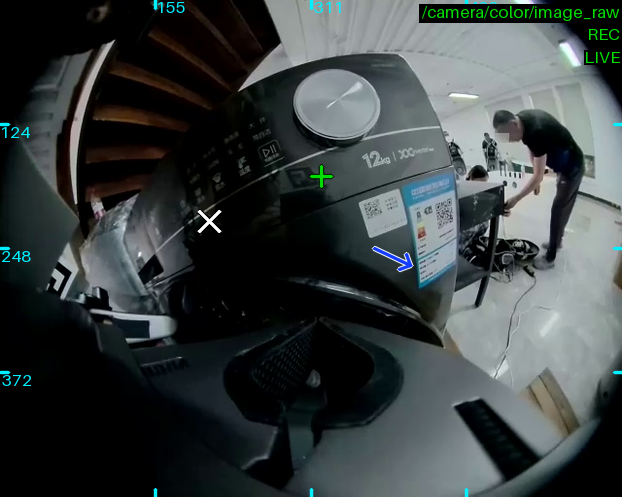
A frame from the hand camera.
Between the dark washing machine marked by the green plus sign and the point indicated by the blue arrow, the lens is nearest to the dark washing machine marked by the green plus sign.
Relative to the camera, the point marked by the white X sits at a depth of 12cm.
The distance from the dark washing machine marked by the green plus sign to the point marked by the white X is 11cm.
